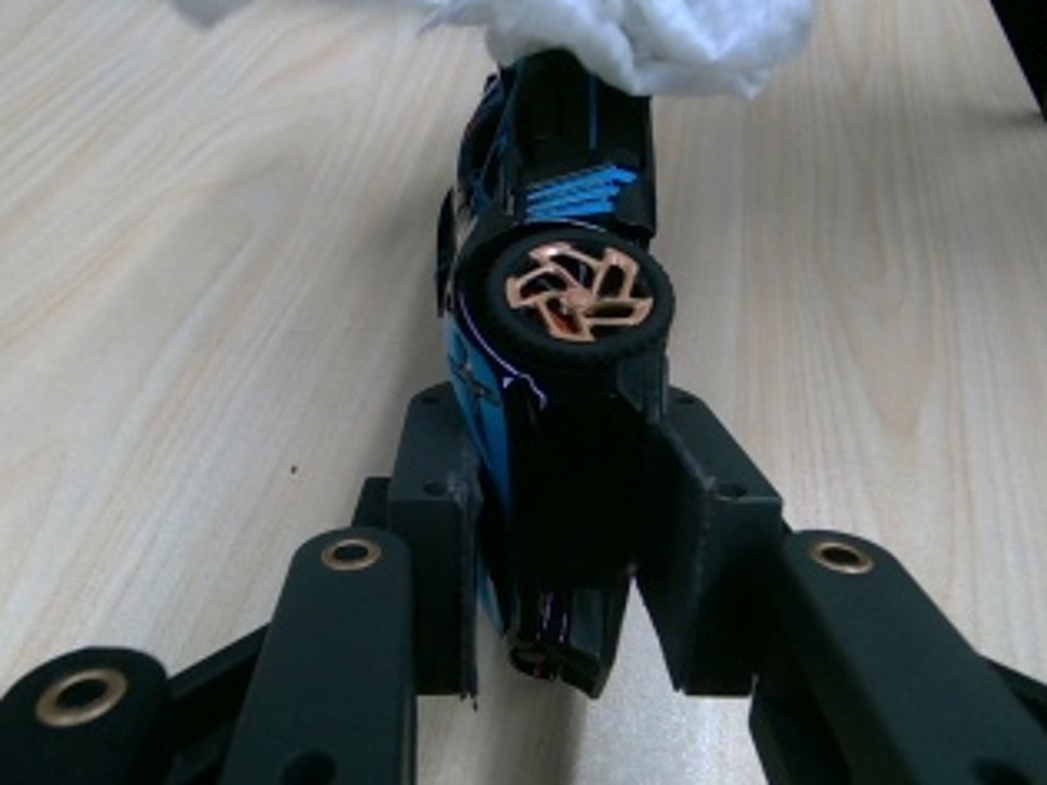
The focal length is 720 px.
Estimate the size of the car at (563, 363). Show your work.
True size ≈ 7.9 cm
Opposite edges: (524, 57), (605, 681)
Size in the image = √((605 - 524)² + (681 - 57)²) = 629 px
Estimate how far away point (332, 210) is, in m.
0.190
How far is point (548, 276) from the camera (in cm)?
7.1
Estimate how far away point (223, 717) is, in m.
0.064
